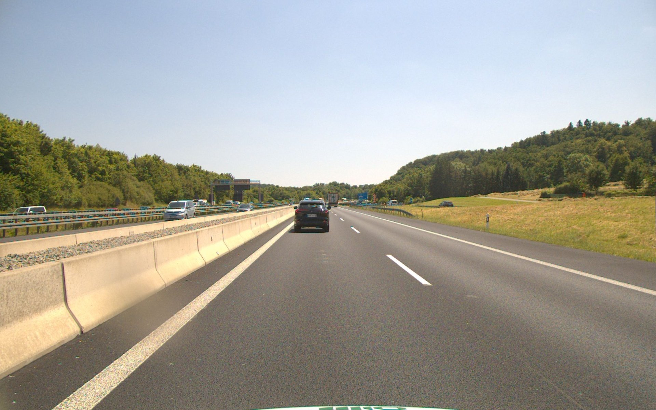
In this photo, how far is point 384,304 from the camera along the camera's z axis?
8305 millimetres

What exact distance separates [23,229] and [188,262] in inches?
1279

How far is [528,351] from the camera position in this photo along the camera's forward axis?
5705mm

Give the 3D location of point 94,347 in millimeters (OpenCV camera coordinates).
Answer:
(-2425, 1413, 5596)

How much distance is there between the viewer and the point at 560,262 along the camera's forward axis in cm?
1438

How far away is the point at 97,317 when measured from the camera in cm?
671

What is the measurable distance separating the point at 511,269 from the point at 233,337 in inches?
327

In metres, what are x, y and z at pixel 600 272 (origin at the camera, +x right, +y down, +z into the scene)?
(5.98, 1.51, 12.37)

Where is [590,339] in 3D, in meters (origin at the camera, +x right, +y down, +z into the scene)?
(2.91, 1.48, 6.25)

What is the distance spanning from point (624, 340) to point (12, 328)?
6.42 meters

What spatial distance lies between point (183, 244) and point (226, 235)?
5.33m

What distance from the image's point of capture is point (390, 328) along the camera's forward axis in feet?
22.1

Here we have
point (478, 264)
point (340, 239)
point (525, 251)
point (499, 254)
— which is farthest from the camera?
point (340, 239)

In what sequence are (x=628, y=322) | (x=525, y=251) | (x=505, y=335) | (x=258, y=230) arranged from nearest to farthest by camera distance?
(x=505, y=335) → (x=628, y=322) → (x=525, y=251) → (x=258, y=230)

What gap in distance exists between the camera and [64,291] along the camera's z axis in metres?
6.24

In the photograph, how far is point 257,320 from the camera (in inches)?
282

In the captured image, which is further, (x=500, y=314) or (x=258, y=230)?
(x=258, y=230)

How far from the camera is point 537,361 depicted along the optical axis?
5.34 m

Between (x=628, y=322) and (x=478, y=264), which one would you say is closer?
(x=628, y=322)

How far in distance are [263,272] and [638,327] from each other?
7375mm

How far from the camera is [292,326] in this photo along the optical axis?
676 centimetres

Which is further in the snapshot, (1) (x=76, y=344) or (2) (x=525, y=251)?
(2) (x=525, y=251)

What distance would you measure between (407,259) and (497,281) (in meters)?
4.37
